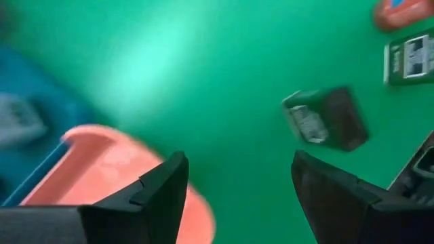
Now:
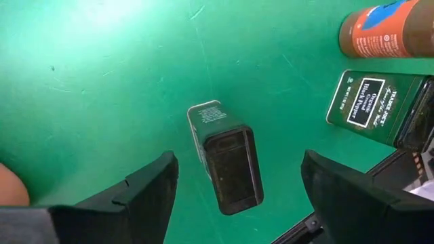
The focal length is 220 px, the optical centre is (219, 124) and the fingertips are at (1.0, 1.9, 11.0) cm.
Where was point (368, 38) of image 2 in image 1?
[400, 12]
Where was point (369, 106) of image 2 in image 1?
[421, 58]
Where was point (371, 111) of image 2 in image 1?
[423, 61]
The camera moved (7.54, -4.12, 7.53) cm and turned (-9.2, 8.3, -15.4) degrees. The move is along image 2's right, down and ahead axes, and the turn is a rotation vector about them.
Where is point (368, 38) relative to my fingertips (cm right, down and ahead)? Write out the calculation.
Match in image 1: (400, 12)
Lens distortion: small
Without the rotation = (400, 12) rotated by (9.2, -8.3, 15.4) degrees = (389, 28)
Shift in x = 389 - 368 = 21 px
Pixels from centre = 389 - 219 = 170 px
Depth = (focal length × move right - pixels from centre × move ahead) / shift = (220 × 7.54 - 170 × 7.53) / 21 = (1658.8 - 1280.1) / 21 = 378.7 / 21 = 18.0 cm
Right of the camera = (x - centre x) × depth / focal length = (368 - 219) × 18.0 / 220 = 12.2 cm
Down from the camera = (y - centre y) × depth / focal length = (38 - 124) × 18.0 / 220 = -7.0 cm
From the fingertips = (right, down, depth) - fingertips = (12.2, -7.0, 18.0) - (1.0, 1.9, 11.0) = (11.2, -8.9, 7.0) cm
Would closing now pinch that exact spot? no
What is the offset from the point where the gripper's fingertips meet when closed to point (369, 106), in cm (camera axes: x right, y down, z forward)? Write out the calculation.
Match in image 1: (421, 58)
Lens distortion: small
Without the rotation = (421, 58) rotated by (9.2, -8.3, 15.4) degrees = (389, 77)
Shift in y = 77 - 106 = -29 px
Pixels from centre = 77 - 124 = -47 px
Depth = (focal length × move down - pixels from centre × move ahead) / shift = (220 × (-4.12) - (-47) × 7.53) / (-29) = (-906.4 - (-353.91)) / (-29) = -552.49 / (-29) = 19.1 cm
Right of the camera ≈ 13.3 cm
Down from the camera ≈ -1.5 cm
From the fingertips = (right, down, depth) - fingertips = (13.3, -1.5, 19.1) - (1.0, 1.9, 11.0) = (12.3, -3.4, 8.1) cm
Would closing now pinch that exact spot? no
